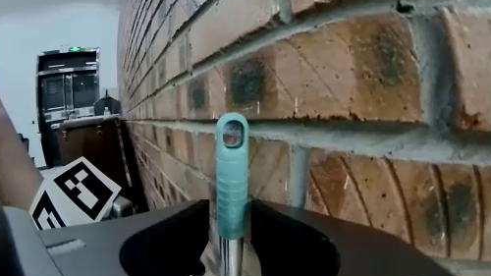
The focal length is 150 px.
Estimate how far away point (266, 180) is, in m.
0.100
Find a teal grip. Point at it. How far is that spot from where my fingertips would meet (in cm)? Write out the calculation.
Where the fingertips would meet: at (221, 199), depth ≈ 10.7 cm
Teal grip: at (231, 156), depth ≈ 9.6 cm
Forward = object depth − fingertip depth = 9.6 − 10.7 = -1.1 cm
Right of the fingertips ≈ 0.8 cm
Down from the fingertips ≈ -3.5 cm
Straight-line distance = √(forward² + right² + down²) = √((-1.1)² + 0.8² + (-3.5)²) = 3.8 cm
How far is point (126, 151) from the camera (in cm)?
106.8
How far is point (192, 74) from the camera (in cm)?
15.7
